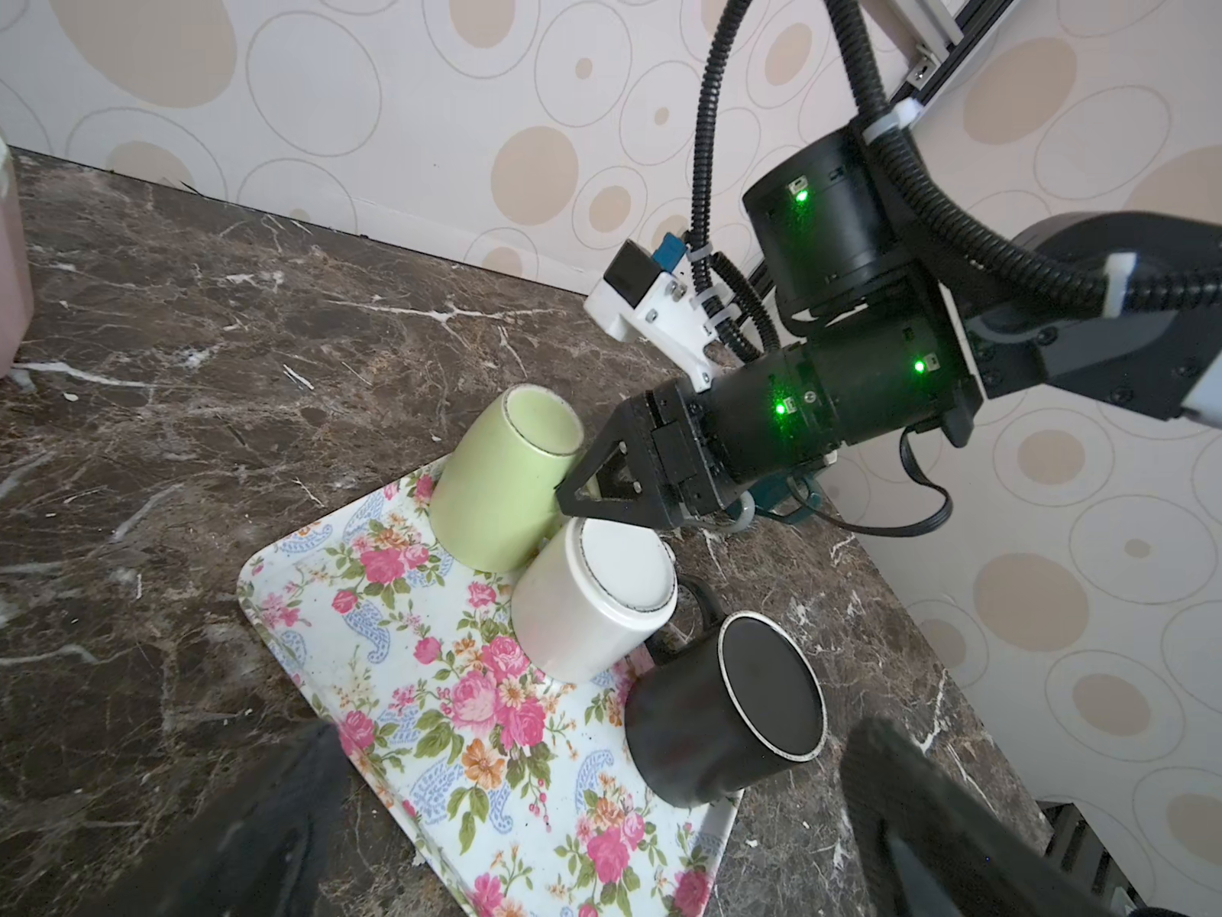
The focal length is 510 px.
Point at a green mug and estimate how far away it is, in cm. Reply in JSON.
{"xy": [492, 510], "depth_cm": 31.9}
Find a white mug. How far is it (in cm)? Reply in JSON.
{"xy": [593, 597], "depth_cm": 28.7}
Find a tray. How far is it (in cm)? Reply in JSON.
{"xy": [486, 750], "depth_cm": 28.5}
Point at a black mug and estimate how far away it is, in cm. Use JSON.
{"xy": [726, 711], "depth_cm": 27.8}
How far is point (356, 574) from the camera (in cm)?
30.6
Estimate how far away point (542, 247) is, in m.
0.65
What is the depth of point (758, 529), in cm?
56.5
